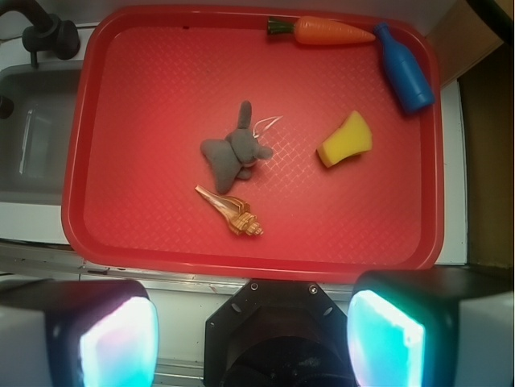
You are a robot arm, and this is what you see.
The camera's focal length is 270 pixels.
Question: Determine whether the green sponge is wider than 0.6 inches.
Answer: yes

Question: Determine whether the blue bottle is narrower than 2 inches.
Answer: yes

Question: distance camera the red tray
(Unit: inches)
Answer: 12.0 inches

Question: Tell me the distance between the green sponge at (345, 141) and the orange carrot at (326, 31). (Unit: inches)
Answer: 5.2 inches

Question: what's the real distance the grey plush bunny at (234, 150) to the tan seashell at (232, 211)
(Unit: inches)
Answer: 2.4 inches

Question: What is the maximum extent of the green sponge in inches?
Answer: 2.4 inches

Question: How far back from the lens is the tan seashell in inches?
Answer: 10.6 inches

